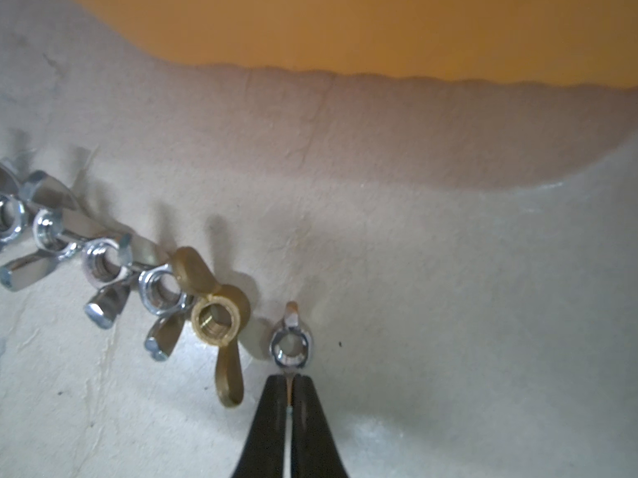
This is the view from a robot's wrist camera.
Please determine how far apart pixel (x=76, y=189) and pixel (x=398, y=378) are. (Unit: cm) It's about 14.2 centimetres.
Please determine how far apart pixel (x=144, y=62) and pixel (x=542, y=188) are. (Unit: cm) It's about 14.9 centimetres.
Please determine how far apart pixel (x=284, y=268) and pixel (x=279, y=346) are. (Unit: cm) It's about 2.7 centimetres.
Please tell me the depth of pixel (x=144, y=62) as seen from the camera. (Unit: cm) Roughly 9.8 centimetres from the viewpoint.
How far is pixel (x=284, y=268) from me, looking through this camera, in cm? Somewhere near 10.4 centimetres.
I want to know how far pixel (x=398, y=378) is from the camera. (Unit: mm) 108 millimetres or so.
